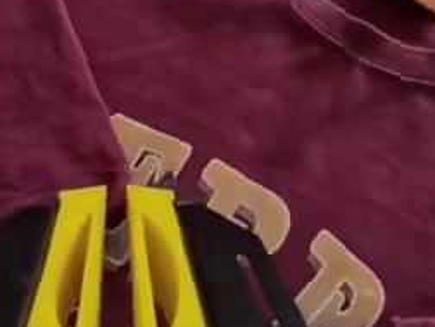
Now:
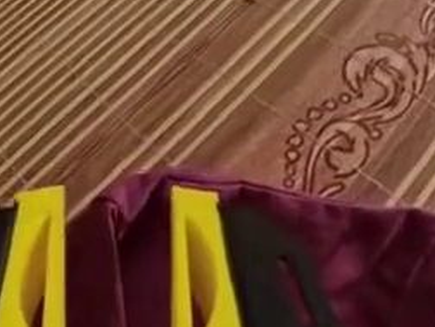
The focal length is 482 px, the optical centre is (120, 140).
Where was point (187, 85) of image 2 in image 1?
out of view
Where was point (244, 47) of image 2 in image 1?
out of view
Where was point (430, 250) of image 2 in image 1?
out of view
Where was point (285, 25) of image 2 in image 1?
out of view
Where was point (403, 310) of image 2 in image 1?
out of view
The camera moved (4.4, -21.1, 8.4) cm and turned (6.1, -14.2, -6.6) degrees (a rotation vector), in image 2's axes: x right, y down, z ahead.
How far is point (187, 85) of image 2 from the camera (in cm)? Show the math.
Match in image 1: out of view, so can't triangulate
Estimated depth ≈ 35.4 cm
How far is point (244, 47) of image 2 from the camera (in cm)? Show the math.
Match in image 1: out of view, so can't triangulate
Estimated depth ≈ 35.5 cm
